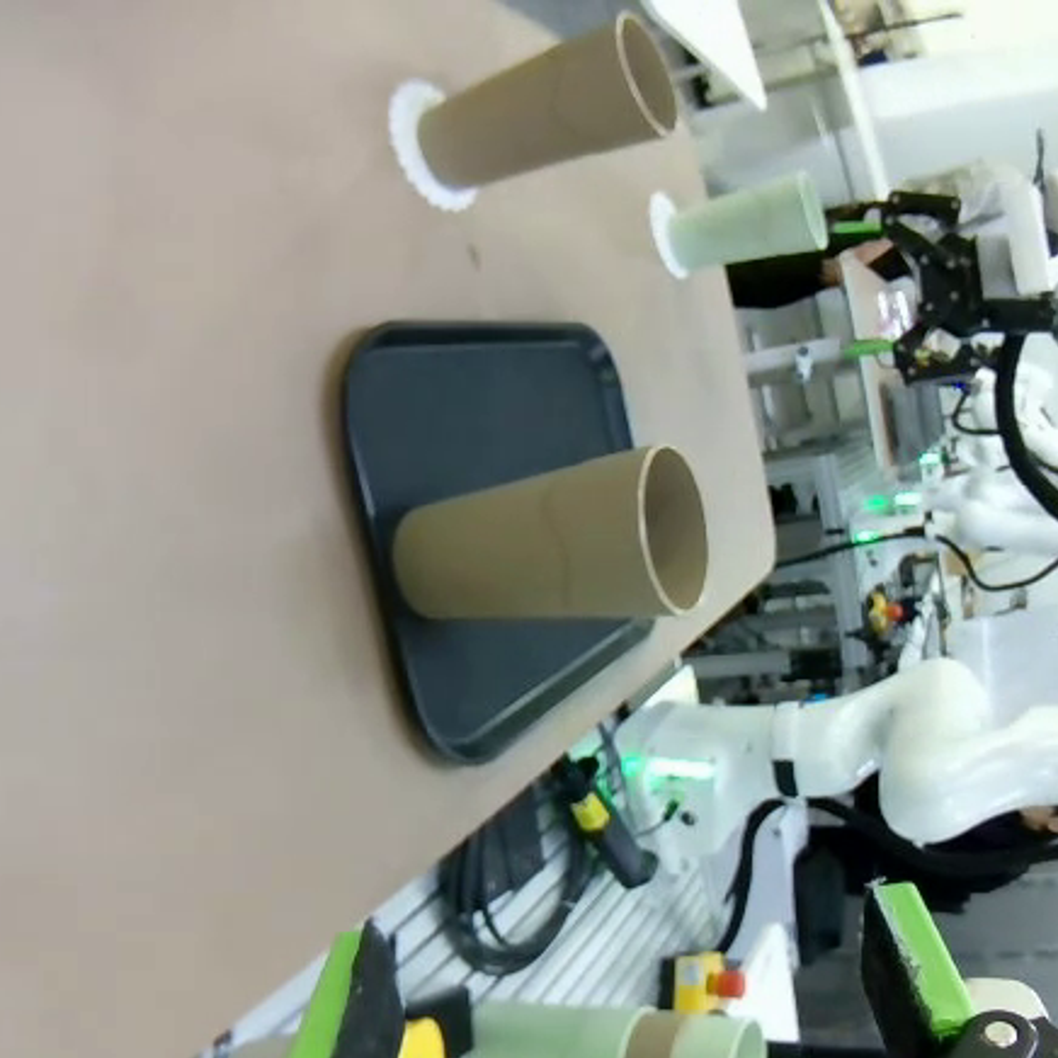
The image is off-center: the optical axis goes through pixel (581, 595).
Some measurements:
Q: Camera-frame coordinates of the tan cup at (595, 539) (x right, y down, z forward), in mm?
A: (6, -26, 406)
